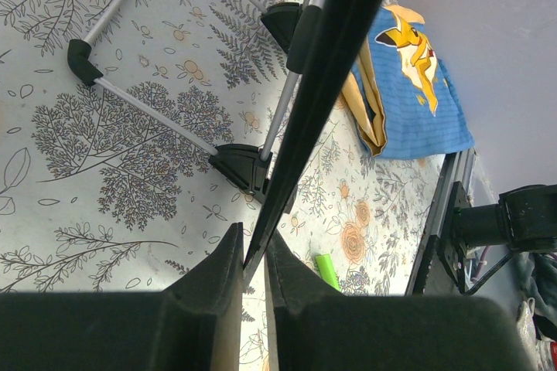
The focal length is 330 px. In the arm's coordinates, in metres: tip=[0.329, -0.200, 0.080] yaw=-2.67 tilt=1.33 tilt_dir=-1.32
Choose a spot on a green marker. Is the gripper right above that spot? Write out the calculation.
Green marker: at (322, 259)
Where the gripper would land: (175, 252)
Gap right in the image ≈ 0.137 m
Gap up in the image ≈ 0.011 m, ignoring height (the point only appears below the landing spot because of the viewpoint)
Image right, in the arm's axes = (cos(yaw), sin(yaw)) = (cos(-2.67), sin(-2.67)) = (-0.891, -0.454)
Image up, in the arm's axes = (-sin(yaw), cos(yaw)) = (0.454, -0.891)
Move = gap right · image right + gap up · image up = 0.137 · (-0.891, -0.454) + 0.011 · (0.454, -0.891) = (-0.117, -0.072) m
New position = tip + move = (0.329, -0.200) + (-0.117, -0.072) = (0.212, -0.272) m
Length of the move = √((-0.117)² + (-0.072)²) = 0.137 m
Lined up (within 0.02 m)? 0.137 ≥ 0.02, so no
